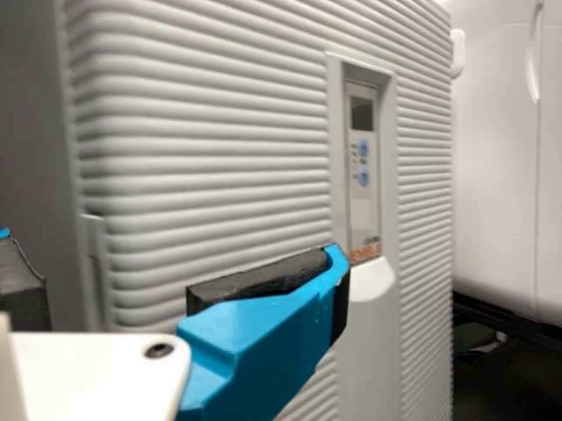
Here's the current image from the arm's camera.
Question: Compare the depth of the slim raised strip at <95, 272> and pixel <356, 68>. Which is farther?
Answer: pixel <356, 68>

Question: Compare the depth of pixel <525, 409> and pixel <84, 59>. Which is farther?
Answer: pixel <525, 409>

Question: Compare the depth of pixel <280, 19> and pixel <514, 231>. Which is farther?
Answer: pixel <514, 231>

Question: How far is pixel <539, 395> from me, looking through this camera? A rough figure will do.
Answer: 42 cm

Question: In this picture, how far from the camera is pixel <545, 393>? A rough figure will do.
Answer: 42 cm

